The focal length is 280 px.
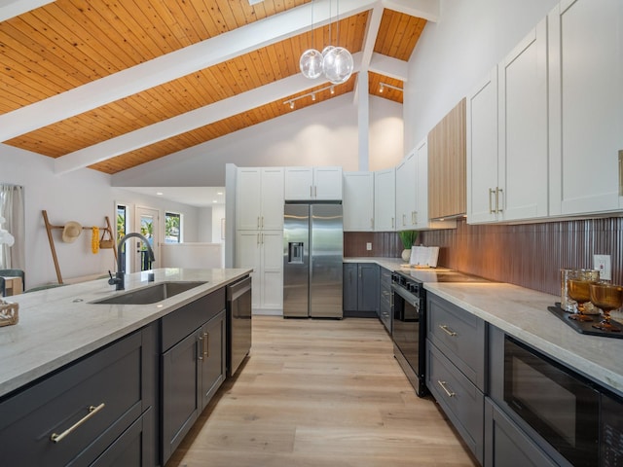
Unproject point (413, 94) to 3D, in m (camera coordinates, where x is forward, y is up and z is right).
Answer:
(4.42, 2.17, 1.59)

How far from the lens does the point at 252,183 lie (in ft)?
15.0

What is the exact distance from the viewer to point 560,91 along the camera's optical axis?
4.11 ft

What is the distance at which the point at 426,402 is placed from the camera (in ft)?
6.99

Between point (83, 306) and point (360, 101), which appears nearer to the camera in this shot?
point (83, 306)

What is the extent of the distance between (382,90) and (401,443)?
18.1ft

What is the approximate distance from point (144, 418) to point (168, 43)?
363 cm

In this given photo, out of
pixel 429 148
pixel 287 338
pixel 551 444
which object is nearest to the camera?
pixel 551 444

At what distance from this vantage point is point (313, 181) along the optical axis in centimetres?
450

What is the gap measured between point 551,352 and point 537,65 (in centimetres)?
135

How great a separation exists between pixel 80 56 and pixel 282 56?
251 cm

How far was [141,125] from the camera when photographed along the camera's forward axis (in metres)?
4.76

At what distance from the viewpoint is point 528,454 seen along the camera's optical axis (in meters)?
1.01

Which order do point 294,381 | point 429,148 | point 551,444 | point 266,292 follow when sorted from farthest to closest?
point 266,292 → point 429,148 → point 294,381 → point 551,444

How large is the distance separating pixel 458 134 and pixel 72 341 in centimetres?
266

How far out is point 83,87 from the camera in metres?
3.35

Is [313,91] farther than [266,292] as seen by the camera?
Yes

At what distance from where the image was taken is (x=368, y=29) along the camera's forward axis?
4066 millimetres

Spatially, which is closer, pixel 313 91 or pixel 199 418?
pixel 199 418

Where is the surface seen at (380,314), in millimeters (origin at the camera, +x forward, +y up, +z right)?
(4082, -1172, 990)

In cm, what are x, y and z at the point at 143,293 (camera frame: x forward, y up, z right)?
(194, -41, -115)

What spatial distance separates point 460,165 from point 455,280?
0.92 metres

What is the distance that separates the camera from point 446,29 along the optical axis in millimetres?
3186
